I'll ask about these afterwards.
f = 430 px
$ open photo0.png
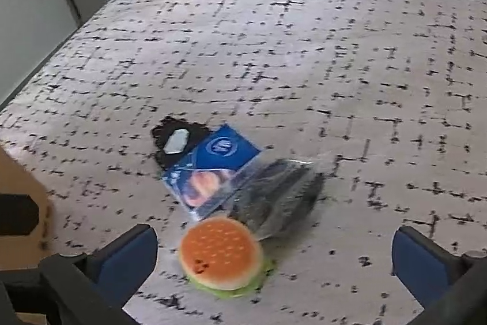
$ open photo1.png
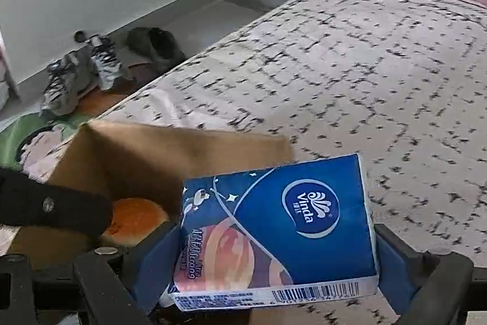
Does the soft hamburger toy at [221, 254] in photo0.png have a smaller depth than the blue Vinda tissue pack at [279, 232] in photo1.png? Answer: no
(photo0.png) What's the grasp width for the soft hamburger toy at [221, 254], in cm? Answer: 5.2
